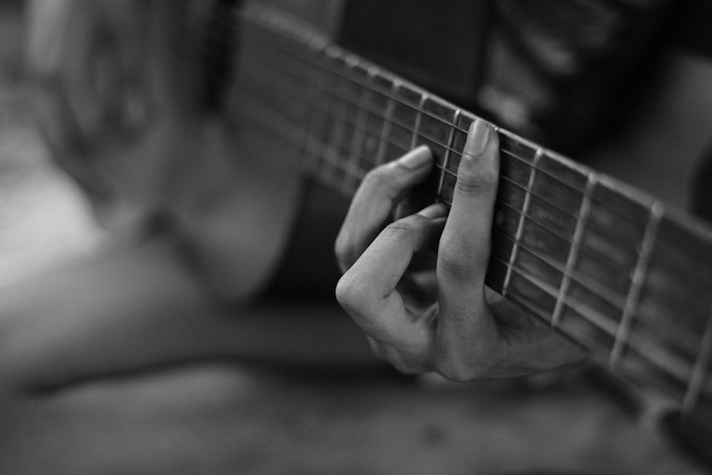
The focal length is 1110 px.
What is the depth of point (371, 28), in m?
0.459
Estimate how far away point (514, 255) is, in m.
0.335
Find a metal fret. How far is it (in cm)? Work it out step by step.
Pixel: (636, 283)
Edges: (612, 366), (659, 202)
Size in the image = √((659 - 612)² + (366 - 202)²) = 171 px
Actual size ≈ 4.7 cm
Distance from the camera = focal length · actual size / size in the image = 1110 · 4.7 / 171 = 30.5 cm
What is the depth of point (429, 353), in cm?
36.0
